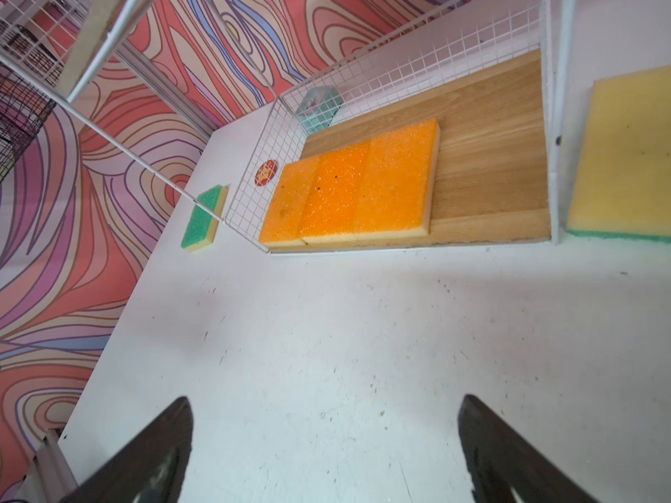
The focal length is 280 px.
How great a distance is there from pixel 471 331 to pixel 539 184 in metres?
0.115

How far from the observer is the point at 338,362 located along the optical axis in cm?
25.8

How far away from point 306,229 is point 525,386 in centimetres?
22.3

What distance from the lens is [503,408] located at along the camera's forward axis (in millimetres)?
185

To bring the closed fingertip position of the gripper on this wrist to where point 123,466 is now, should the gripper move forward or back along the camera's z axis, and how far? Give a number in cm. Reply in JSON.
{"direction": "back", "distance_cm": 3.1}

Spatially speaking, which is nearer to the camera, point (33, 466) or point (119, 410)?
point (119, 410)

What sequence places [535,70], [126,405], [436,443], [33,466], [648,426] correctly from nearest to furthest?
[648,426]
[436,443]
[535,70]
[126,405]
[33,466]

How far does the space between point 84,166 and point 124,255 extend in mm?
194

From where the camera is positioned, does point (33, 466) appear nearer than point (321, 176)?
No

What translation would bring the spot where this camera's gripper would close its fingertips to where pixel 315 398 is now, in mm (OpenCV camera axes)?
(-13, 75, 161)

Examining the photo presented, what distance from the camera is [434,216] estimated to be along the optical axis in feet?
0.837

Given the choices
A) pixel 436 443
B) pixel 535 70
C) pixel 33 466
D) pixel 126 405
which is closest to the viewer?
pixel 436 443

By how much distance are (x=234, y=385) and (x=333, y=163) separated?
0.266m

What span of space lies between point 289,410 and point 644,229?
28.5 centimetres

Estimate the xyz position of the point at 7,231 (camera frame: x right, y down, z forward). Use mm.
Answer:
(-602, -36, 482)

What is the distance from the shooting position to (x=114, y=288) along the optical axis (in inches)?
24.07

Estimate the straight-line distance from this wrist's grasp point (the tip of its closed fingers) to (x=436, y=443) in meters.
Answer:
0.144

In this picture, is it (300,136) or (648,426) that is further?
(300,136)

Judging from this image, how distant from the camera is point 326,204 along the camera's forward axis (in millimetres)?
311

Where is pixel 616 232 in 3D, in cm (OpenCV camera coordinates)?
(17.5, -1.1, 18.6)

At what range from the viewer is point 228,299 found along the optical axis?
39.0 centimetres

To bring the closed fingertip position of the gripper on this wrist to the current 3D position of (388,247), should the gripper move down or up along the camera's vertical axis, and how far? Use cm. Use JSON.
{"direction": "up", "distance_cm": 5.4}

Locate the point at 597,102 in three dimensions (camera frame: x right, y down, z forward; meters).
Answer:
(0.189, -0.101, 0.215)

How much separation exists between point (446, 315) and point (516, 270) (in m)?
0.059

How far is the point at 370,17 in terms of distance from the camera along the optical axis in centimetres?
46.7

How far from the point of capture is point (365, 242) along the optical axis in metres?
0.283

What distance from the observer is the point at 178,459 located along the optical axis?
82 millimetres
